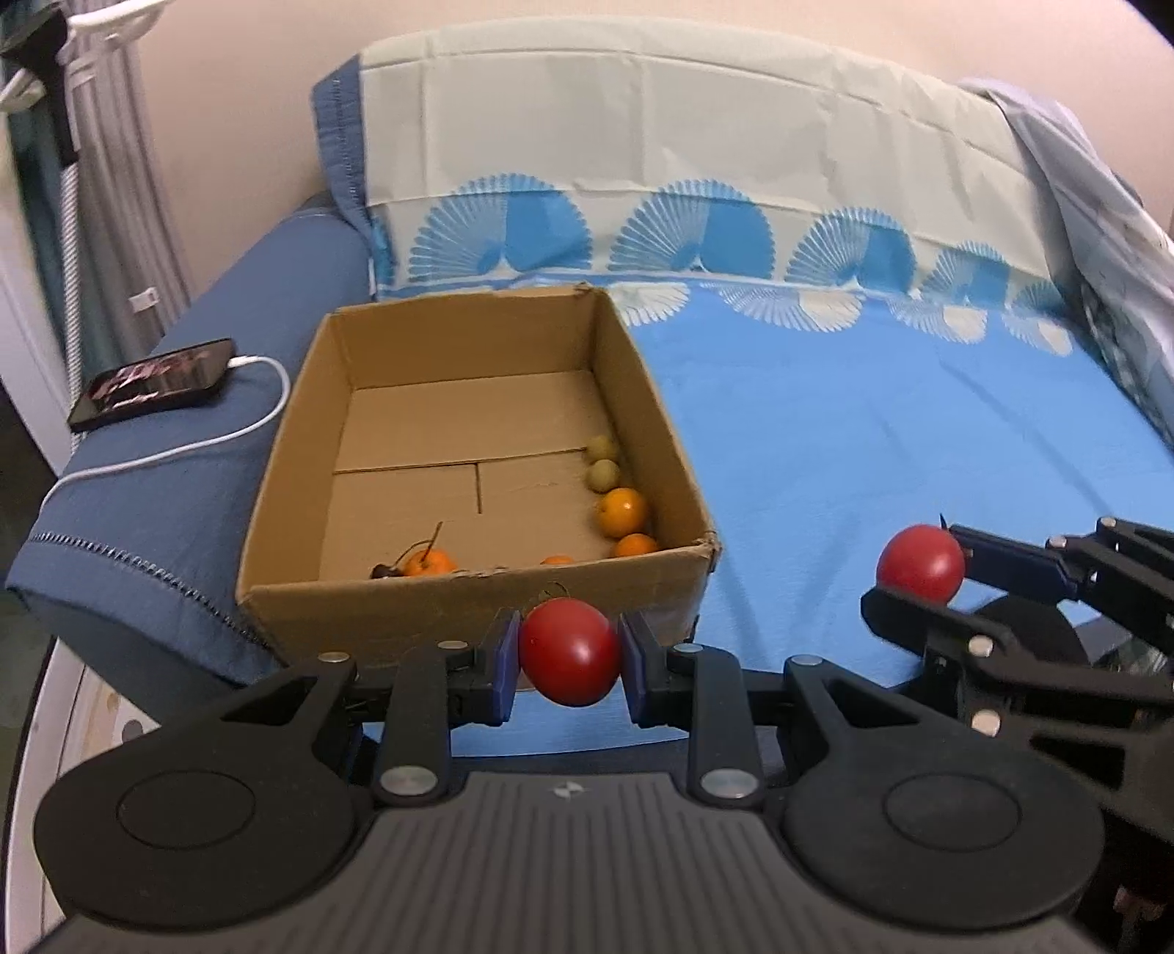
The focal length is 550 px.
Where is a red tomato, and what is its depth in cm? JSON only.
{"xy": [569, 647], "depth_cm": 12.5}
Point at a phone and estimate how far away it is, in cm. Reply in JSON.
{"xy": [189, 376], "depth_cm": 34.6}
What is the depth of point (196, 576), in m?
0.28
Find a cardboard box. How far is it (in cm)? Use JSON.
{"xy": [454, 409], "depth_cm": 54.4}
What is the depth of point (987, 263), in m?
0.79
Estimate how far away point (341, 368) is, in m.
0.52
